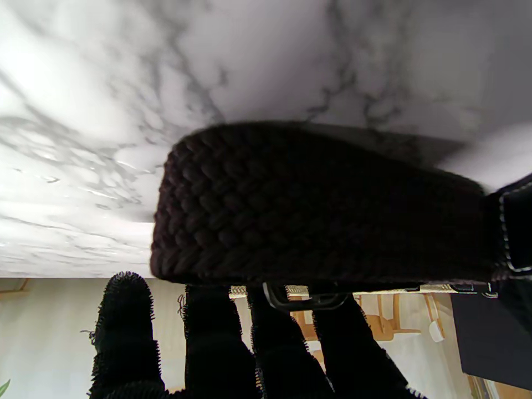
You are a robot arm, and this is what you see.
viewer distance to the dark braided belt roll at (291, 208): 5.9cm.
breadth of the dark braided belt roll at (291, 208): 3.0cm.
